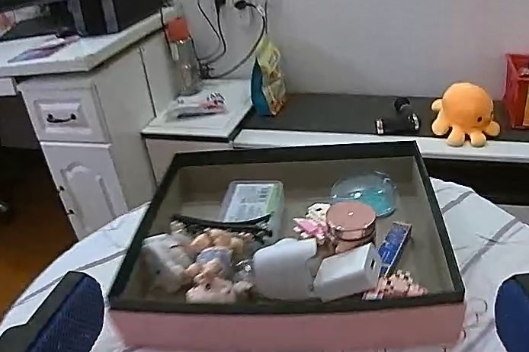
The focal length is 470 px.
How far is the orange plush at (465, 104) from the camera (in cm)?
127.2
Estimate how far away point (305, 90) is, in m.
1.616
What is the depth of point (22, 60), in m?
1.229
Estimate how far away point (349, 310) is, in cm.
32.5
